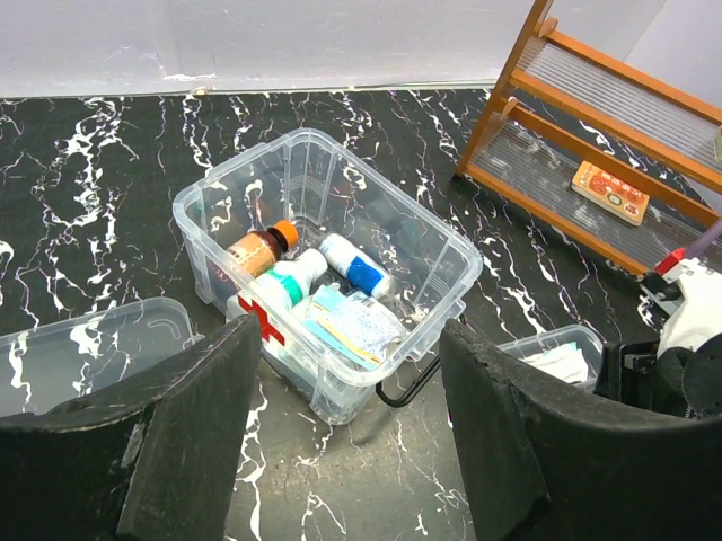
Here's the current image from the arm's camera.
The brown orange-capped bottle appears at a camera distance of 42.6 cm.
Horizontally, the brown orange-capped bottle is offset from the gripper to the left.
